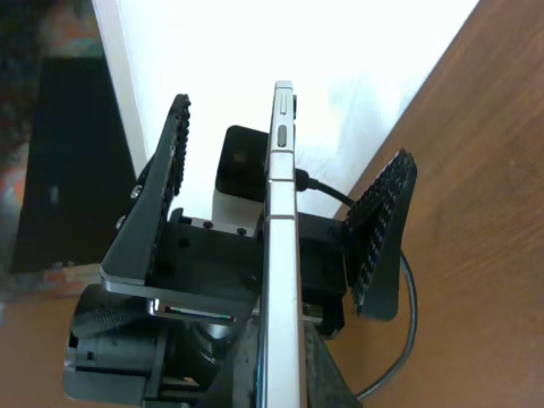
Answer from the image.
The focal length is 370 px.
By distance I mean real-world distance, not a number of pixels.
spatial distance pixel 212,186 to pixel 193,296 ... 47cm
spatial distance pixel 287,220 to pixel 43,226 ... 117cm
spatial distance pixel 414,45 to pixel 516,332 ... 33cm
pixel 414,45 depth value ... 42cm
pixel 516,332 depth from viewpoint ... 36cm
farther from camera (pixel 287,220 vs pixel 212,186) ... pixel 212,186
